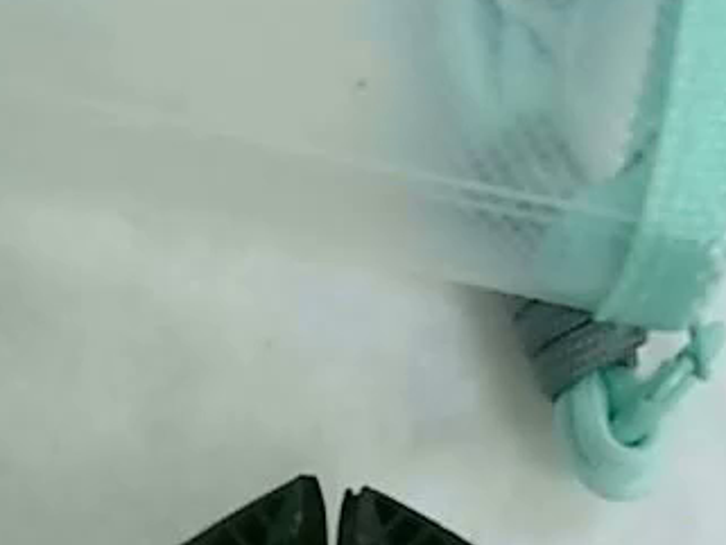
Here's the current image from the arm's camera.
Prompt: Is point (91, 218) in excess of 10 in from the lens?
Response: Nope

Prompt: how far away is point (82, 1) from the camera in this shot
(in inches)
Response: 6.7 in

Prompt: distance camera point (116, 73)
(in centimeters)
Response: 16.9 cm

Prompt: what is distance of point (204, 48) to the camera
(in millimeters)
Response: 171 mm

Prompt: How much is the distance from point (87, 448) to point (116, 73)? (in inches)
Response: 2.4 in

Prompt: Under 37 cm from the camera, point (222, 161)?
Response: Yep

